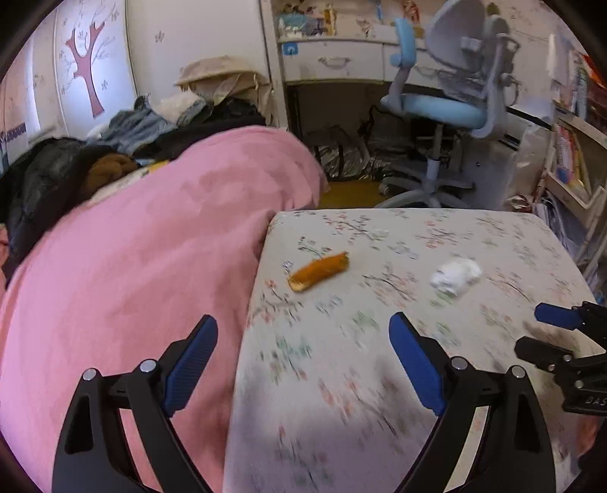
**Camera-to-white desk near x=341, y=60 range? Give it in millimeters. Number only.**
685

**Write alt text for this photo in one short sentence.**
A robot gripper reaches over a floral-patterned surface holding an orange-brown item and a crumpled white one, in a cluttered bedroom.

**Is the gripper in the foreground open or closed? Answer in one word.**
Open

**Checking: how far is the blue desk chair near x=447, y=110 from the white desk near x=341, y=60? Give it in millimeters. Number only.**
481

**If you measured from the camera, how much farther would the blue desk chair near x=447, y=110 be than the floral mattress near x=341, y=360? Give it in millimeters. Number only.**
334

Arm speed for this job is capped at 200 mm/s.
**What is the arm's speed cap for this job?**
200 mm/s

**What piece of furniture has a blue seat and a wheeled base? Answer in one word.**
Chair

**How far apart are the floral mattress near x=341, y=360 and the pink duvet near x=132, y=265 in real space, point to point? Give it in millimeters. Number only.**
206

